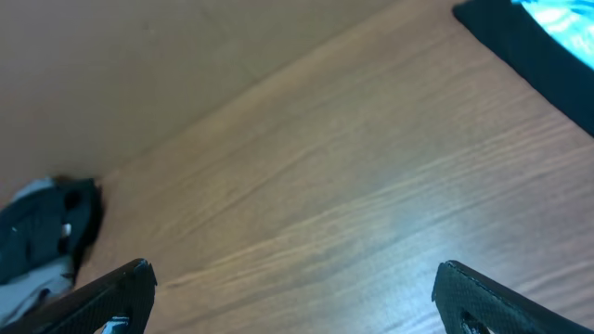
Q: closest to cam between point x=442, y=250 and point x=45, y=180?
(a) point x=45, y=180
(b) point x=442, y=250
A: b
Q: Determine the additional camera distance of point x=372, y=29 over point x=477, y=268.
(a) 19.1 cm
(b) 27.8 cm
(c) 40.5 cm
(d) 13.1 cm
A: b
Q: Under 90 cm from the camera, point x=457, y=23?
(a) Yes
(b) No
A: a
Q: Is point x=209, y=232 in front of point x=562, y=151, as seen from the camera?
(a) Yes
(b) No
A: b
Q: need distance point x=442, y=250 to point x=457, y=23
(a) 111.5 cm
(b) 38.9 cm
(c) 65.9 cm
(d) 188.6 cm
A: b
